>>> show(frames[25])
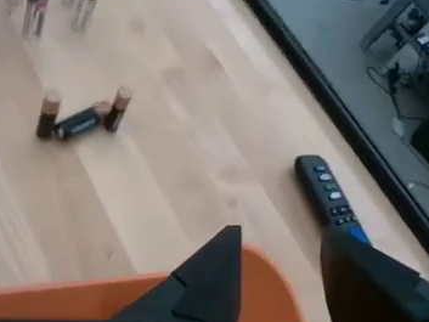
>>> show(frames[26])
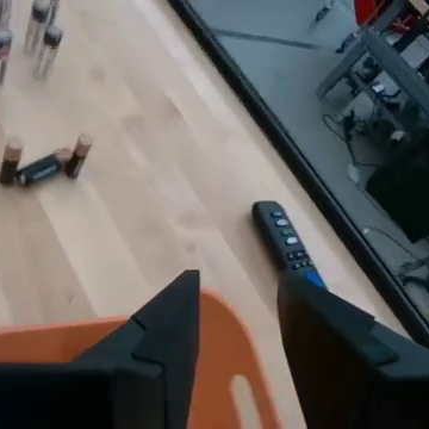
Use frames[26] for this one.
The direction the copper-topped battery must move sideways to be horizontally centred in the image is right.
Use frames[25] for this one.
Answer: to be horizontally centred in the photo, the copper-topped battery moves right.
